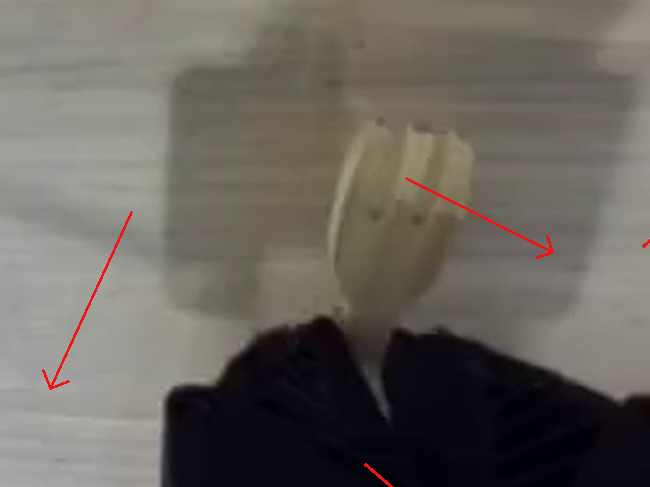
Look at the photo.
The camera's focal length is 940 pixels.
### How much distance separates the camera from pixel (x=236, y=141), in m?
0.228 meters.

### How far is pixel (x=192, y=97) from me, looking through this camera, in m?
0.221 meters.

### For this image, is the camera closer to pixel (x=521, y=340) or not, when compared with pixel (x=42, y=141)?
No.

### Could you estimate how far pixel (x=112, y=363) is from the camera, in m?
0.256 meters.

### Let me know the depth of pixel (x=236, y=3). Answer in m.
0.212 meters.

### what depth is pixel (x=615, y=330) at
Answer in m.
0.270 meters.

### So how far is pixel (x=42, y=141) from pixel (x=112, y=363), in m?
0.069 meters.

